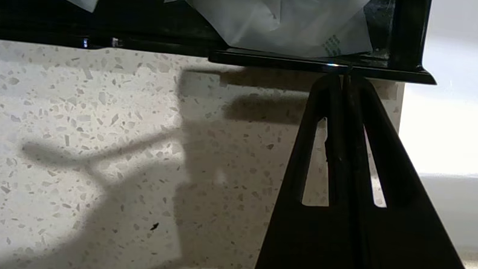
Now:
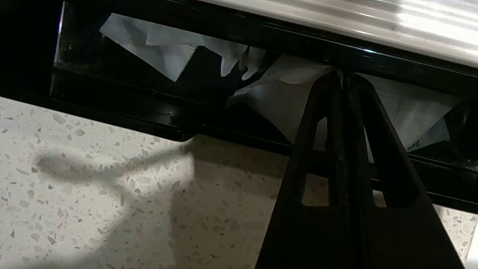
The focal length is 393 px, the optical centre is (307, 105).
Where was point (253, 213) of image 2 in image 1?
[191, 134]
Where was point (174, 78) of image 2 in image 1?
[91, 9]
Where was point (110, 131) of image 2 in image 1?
[43, 75]
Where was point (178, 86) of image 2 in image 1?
[97, 15]
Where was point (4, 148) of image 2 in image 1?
out of view
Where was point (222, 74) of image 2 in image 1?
out of view
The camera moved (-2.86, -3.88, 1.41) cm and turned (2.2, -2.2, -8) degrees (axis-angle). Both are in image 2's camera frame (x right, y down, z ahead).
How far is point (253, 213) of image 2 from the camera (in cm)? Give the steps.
In image 1: (191, 134)
Lens distortion: small
With the camera's turn undone = (191, 134) rotated by (-2.2, 2.2, 8) degrees = (203, 134)
Shift in y = 134 − 213 = -79 px
Pixels from centre = 134 − 105 = 29 px
Depth = (focal length × move down − pixels from centre × move ahead) ÷ shift = (393 × (-3.88) − 29 × 1.41) ÷ (-79) = (-1524.84 − 40.89) ÷ (-79) = -1565.73 ÷ (-79) = 19.8 cm
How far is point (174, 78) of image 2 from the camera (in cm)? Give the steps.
In image 1: (91, 9)
Lens distortion: small
With the camera's turn undone = (91, 9) rotated by (-2.2, 2.2, 8) degrees = (126, -1)
Shift in y = -1 − 78 = -79 px
Pixels from centre = -1 − 105 = -106 px
Depth = (focal length × move down − pixels from centre × move ahead) ÷ shift = (393 × (-3.88) − (-106) × 1.41) ÷ (-79) = (-1524.84 − (-149.46)) ÷ (-79) = -1375.38 ÷ (-79) = 17.4 cm
